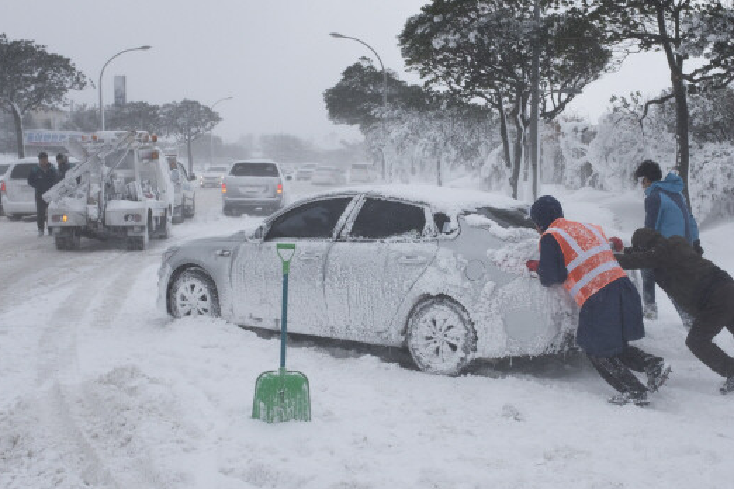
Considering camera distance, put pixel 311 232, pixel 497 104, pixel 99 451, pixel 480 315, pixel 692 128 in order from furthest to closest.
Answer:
pixel 497 104 → pixel 692 128 → pixel 311 232 → pixel 480 315 → pixel 99 451

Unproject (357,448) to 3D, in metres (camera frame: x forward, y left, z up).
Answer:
(4.22, 0.05, -1.17)

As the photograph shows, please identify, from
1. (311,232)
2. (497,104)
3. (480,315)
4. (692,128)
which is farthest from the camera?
(497,104)

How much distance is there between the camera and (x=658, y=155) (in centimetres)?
2372

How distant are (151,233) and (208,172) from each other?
38.0 meters

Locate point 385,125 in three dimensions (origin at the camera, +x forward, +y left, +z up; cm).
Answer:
(4343, -113, 705)

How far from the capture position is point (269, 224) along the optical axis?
6858 millimetres

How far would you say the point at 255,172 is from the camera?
22.5 meters

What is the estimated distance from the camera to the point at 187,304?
285 inches

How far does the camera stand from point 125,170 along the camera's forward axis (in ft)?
51.7

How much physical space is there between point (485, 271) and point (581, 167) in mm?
30158

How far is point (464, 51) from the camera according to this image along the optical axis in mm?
23791

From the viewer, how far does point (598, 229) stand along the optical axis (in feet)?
17.2

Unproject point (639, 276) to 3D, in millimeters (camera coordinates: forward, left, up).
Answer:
(6729, -2499, -290)

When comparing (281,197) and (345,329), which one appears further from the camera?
(281,197)

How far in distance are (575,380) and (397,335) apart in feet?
4.65

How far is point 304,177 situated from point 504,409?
56907 mm

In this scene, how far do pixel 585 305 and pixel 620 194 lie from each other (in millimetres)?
22820

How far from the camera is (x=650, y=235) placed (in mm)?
5355

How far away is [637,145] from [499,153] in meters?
14.3

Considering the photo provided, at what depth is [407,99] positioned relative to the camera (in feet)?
131

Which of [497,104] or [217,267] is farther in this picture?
[497,104]

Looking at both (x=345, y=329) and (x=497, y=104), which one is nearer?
(x=345, y=329)
